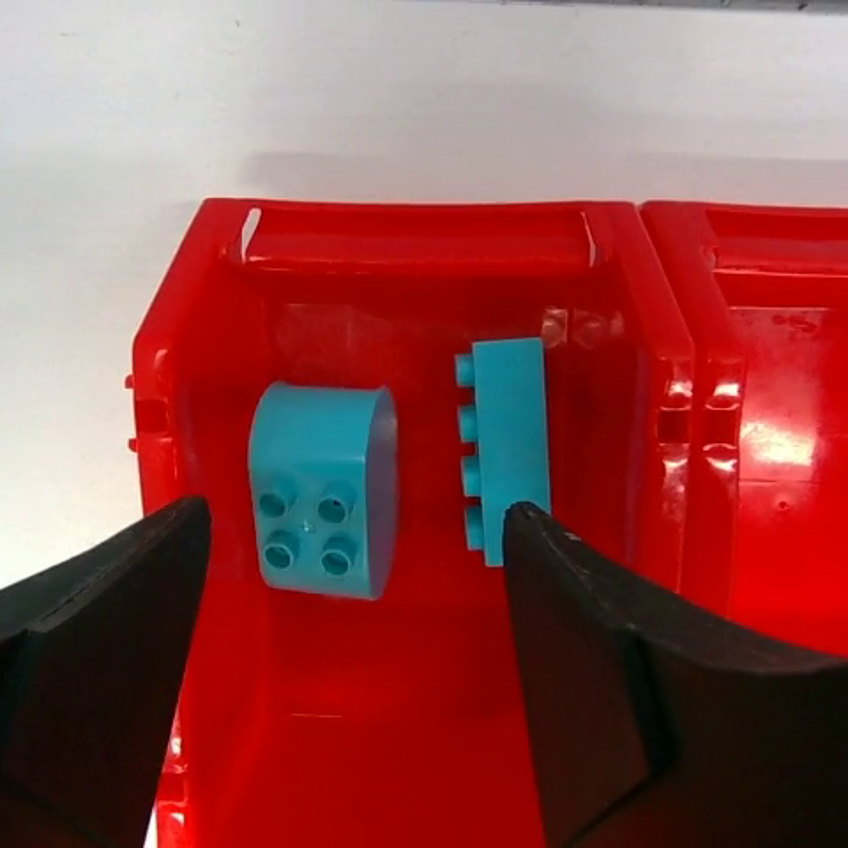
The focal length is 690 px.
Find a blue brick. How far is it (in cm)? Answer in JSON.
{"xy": [322, 442], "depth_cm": 17.9}
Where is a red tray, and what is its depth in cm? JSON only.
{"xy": [341, 723], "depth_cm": 23.4}
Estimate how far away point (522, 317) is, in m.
0.20
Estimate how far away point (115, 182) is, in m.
0.22
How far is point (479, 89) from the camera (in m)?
0.21
